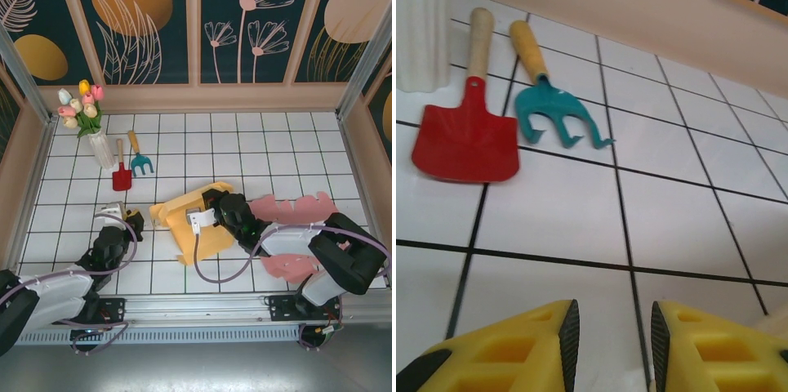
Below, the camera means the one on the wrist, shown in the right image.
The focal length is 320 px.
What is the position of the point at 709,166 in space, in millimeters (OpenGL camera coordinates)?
(122, 31, -329)

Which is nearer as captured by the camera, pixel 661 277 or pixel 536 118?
pixel 661 277

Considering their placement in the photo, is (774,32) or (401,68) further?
(774,32)

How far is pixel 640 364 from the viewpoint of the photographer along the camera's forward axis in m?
0.170

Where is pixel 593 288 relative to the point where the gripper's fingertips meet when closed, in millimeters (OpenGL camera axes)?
(-6, -21, -100)

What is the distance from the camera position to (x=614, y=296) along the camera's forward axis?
7.61 inches

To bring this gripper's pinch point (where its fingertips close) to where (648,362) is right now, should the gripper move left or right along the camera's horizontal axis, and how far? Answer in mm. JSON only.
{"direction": "right", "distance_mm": 24}

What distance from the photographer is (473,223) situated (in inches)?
7.86

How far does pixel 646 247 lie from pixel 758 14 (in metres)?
0.491

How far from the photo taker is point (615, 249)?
218 millimetres

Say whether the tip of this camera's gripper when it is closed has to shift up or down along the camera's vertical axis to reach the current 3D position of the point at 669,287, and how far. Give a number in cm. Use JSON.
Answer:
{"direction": "down", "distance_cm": 2.5}

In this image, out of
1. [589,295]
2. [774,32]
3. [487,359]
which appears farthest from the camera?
[774,32]

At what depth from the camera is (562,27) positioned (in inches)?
18.35

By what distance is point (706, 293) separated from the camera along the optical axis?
215 millimetres

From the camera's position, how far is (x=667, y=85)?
0.441m

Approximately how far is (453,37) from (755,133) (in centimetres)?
38.5

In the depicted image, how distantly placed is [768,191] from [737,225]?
3.39 inches

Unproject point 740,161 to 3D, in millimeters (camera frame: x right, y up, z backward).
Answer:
(169, 39, -356)

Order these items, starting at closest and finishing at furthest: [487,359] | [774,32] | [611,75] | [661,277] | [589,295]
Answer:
1. [487,359]
2. [589,295]
3. [661,277]
4. [611,75]
5. [774,32]

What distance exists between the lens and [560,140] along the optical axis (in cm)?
28.1

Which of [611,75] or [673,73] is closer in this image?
[611,75]

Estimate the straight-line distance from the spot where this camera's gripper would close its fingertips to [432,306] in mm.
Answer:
110

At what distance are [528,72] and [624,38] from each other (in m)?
0.252

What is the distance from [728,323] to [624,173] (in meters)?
0.211

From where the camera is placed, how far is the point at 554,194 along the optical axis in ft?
0.777

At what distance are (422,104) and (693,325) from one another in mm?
263

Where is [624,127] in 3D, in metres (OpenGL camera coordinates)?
(0.033, 0.070, -0.329)
